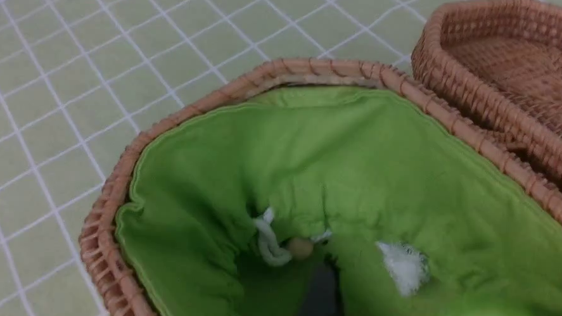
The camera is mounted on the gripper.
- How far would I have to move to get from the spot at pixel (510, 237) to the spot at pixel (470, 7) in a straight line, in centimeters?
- 17.0 cm
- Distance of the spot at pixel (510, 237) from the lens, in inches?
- 10.3 in
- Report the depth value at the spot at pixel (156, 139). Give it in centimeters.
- 27.7 cm
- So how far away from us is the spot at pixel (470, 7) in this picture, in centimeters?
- 36.7 cm
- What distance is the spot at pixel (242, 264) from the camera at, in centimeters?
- 34.3 cm
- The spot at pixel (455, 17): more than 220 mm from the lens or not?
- yes
